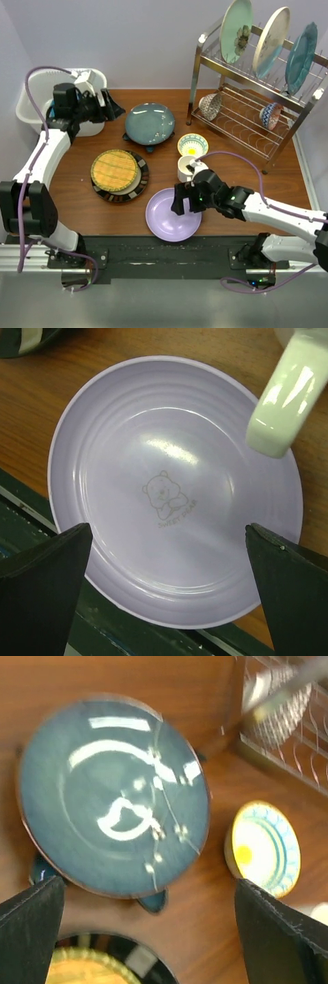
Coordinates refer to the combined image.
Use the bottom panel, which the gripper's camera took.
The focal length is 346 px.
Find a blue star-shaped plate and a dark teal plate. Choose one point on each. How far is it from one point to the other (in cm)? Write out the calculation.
Blue star-shaped plate: at (154, 901), depth ≈ 36.6 cm
Dark teal plate: at (113, 798), depth ≈ 36.8 cm
Gap across the image ≈ 11.7 cm
Depth gap = 36.8 − 36.6 = 0.2 cm
Straight-line distance = √(gap across the image² + depth gap²) = √(11.7² + 0.2²) = 11.7 cm
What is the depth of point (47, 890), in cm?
12.6
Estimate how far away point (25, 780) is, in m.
0.31
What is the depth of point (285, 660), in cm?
63.5
